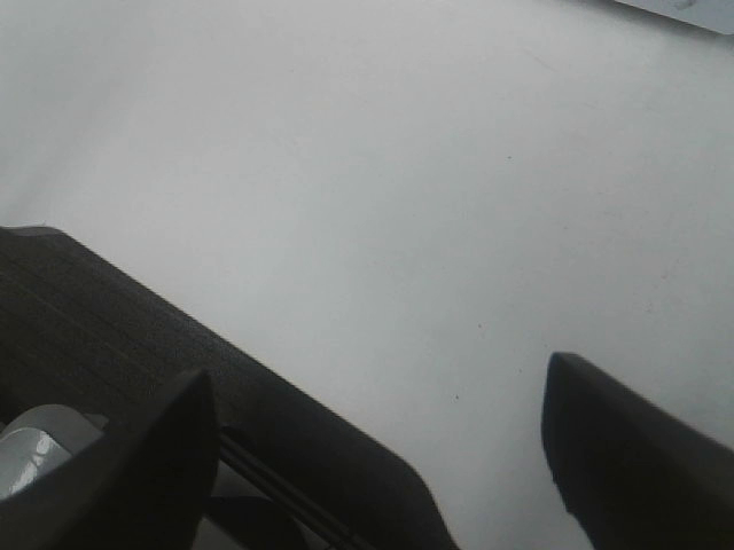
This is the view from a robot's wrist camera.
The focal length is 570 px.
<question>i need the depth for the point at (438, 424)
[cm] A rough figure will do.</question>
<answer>33 centimetres from the camera.</answer>
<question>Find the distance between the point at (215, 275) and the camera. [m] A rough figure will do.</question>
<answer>0.38 metres, roughly.</answer>
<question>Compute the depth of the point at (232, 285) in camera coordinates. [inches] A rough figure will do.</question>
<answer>Approximately 15 inches.</answer>
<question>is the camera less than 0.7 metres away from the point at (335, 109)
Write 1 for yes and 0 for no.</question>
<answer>1</answer>
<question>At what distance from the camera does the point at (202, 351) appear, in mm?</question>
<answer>Around 367 millimetres.</answer>
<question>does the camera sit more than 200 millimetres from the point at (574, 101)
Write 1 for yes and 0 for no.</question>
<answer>1</answer>
